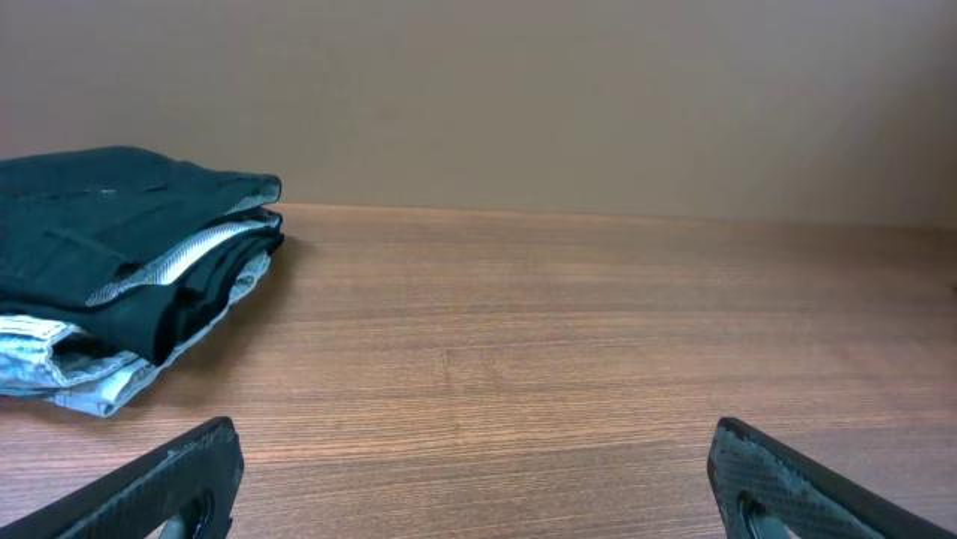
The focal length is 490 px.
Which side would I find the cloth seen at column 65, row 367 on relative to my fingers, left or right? left
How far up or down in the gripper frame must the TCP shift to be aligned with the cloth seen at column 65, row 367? down by 3.7 inches
